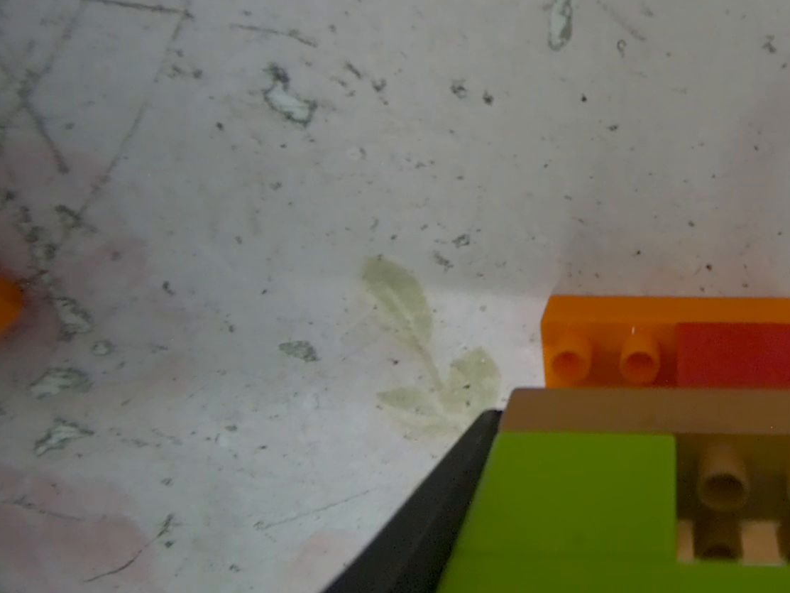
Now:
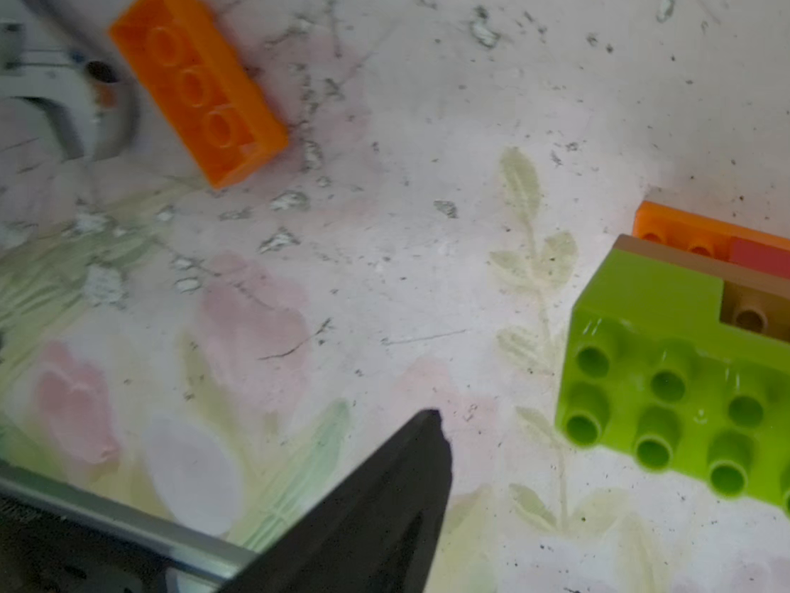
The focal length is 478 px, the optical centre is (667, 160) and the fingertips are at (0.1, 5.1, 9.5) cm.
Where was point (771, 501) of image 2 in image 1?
out of view
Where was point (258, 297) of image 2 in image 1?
[55, 509]
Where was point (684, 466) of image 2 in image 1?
out of view
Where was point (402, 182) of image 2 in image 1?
[223, 328]
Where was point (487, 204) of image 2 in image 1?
[357, 335]
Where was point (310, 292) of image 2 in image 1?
[131, 489]
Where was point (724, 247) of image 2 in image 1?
[672, 349]
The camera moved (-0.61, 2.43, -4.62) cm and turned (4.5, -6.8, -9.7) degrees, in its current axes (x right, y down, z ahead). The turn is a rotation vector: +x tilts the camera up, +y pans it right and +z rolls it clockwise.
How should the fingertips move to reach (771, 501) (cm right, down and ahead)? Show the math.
In image 1: out of view, so can't triangulate
Depth ≈ 10.0 cm
Right of the camera ≈ 2.2 cm
Down from the camera ≈ 6.7 cm
From the fingertips = (right, down, depth) - fingertips = (2.2, 6.7, 10.0) - (0.1, 5.1, 9.5) = (2.1, 1.6, 0.5) cm
Between the fingers? maybe
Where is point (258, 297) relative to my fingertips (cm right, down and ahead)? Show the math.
In image 1: (55, 509)
Lens distortion: small
Corrected for the turn = (55, 509) rotated by (-4.5, 6.8, 9.7) degrees = (116, 419)
Parallax in x = 116 - 258 = -142 px
Pixels from centre = 116 - 667 = -551 px
Depth = (focal length · move right - pixels from centre · move ahead) / parallax = (478 · (-0.61) - (-551) · (-4.62)) / (-142) = (-291.58 - 2545.62) / (-142) = -2837.2 / (-142) = 20.0 cm
Right of the camera ≈ -17.2 cm
Down from the camera ≈ 5.4 cm
From the fingertips = (right, down, depth) - fingertips = (-17.2, 5.4, 20.0) - (0.1, 5.1, 9.5) = (-17.3, 0.3, 10.5) cm
Between the fingers? no
